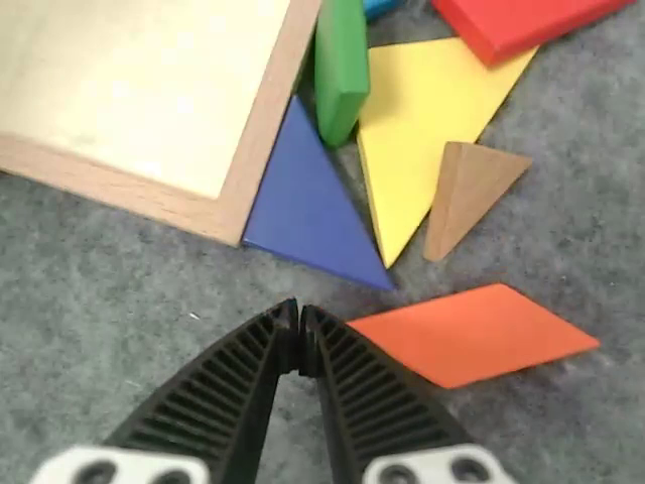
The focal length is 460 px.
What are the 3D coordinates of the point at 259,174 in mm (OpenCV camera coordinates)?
(-17, -18, 137)

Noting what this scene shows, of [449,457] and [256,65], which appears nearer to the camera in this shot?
[449,457]

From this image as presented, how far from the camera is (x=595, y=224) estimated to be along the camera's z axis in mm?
143

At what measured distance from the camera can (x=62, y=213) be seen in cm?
13.9

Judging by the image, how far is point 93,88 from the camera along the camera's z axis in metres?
0.141

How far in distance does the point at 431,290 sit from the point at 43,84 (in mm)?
134

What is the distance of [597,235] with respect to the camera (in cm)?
14.3

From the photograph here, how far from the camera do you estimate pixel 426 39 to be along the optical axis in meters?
0.150

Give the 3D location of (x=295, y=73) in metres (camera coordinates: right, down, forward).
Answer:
(-0.007, -0.050, 0.140)

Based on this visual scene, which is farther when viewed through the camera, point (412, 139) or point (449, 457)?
point (412, 139)

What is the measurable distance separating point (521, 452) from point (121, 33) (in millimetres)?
173

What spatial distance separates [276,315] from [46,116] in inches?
3.71

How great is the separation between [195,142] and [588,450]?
0.147 meters

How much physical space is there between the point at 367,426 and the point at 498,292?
6.5cm

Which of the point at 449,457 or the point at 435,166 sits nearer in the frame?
the point at 449,457

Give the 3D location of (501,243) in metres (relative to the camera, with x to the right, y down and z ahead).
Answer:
(0.057, 0.002, 0.142)

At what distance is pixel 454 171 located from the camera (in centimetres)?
13.2

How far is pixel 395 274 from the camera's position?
5.52 inches

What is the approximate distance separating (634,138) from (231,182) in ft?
0.422

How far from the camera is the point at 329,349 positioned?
0.354 feet

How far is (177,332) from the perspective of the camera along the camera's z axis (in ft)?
0.441
